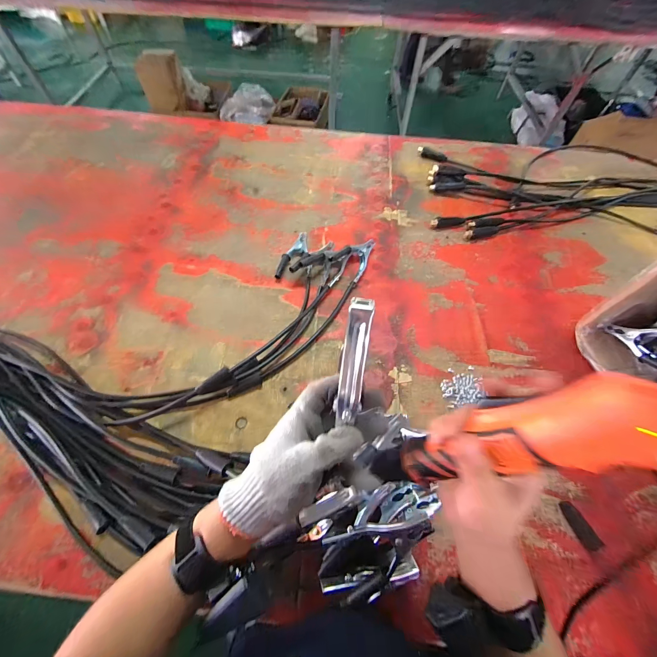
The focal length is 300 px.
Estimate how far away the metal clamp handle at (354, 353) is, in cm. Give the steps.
Edges: (361, 298), (344, 424)
Real size ≈ 10.6 cm
Size in pixels = √((361 - 344)² + (424 - 298)²) = 127 px
Depth = focal length × real size / size in pixels = 300 × 10.6 / 127 = 25.0 cm
